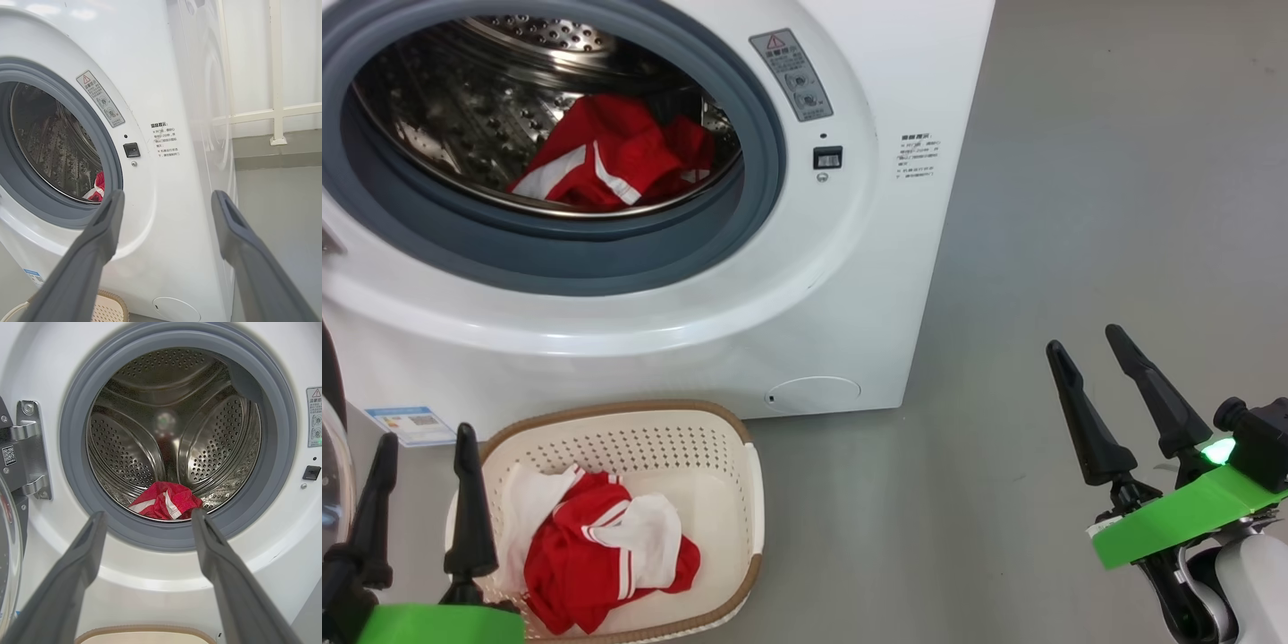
- Distance of the metal hinge @ (25, 451) from the lens? Measure in inches. Number only.
= 10.2
- Is the surface at (314, 357) or is the surface at (154, 391) the farther one from the camera?
= surface at (154, 391)
- The surface at (186, 623) and the surface at (287, 371): which one is nearer to the camera?
= surface at (287, 371)
- Now find how far the surface at (186, 623) is from the metal hinge @ (25, 451). Measure in inches. Number only.
= 16.6
- What is the depth value of the surface at (164, 488)? Measure in inches. Number only.
= 17.6
